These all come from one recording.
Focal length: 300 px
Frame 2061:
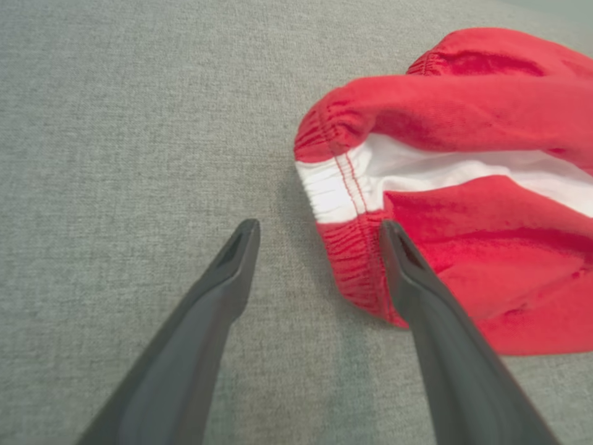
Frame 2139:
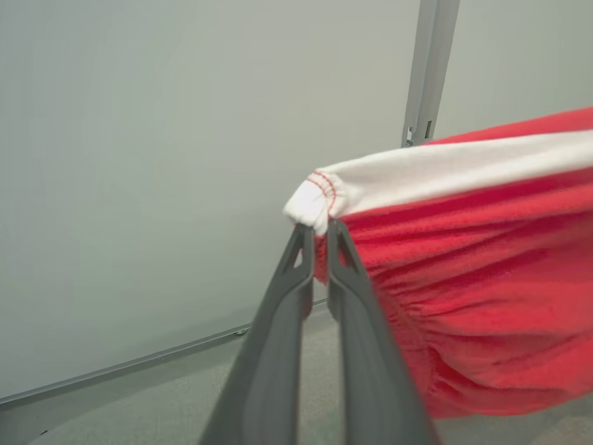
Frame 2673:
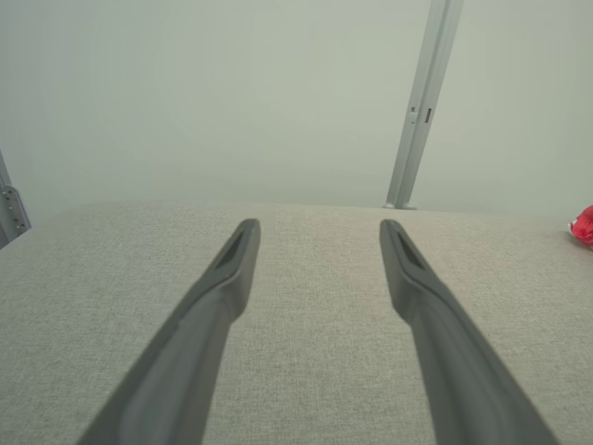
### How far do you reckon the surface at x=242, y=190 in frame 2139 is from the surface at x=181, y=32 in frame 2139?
239 mm

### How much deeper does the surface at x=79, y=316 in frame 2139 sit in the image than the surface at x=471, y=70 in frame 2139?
91 mm

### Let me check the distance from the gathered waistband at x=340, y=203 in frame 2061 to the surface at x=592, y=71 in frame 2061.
210 mm

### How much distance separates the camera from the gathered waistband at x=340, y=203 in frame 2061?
104 mm

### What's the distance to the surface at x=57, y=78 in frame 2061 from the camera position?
145 mm

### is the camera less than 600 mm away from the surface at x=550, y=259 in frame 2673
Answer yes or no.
Yes

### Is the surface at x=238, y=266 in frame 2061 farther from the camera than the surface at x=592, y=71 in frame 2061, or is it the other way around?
The surface at x=592, y=71 in frame 2061

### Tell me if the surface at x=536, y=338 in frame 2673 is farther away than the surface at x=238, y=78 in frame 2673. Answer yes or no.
No

